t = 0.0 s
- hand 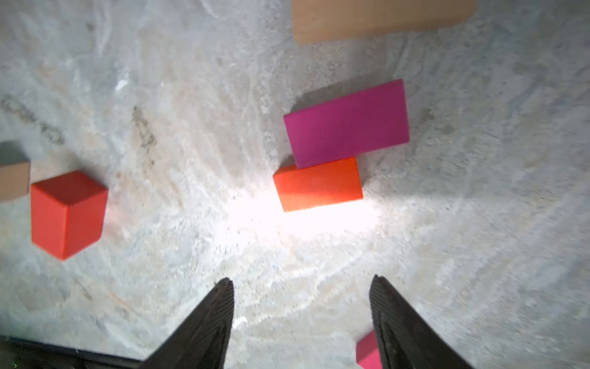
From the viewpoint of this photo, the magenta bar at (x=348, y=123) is 10.8 centimetres away.
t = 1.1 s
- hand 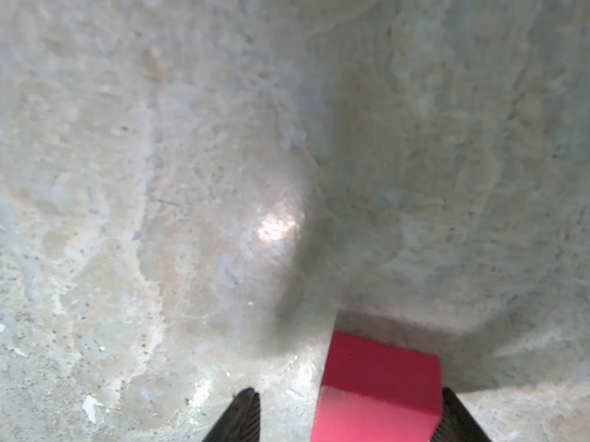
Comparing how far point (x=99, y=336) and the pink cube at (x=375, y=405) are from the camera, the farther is point (x=99, y=336).
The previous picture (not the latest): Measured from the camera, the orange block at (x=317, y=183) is 12.2 centimetres away.
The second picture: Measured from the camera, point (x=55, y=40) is 7.4 centimetres away.
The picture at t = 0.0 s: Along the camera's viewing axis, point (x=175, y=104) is 13.8 centimetres out.
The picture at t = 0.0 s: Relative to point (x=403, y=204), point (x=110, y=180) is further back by 3.2 centimetres.
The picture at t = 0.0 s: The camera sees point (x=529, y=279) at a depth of 13.8 centimetres.
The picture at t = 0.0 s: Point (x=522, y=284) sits 13.9 centimetres from the camera.
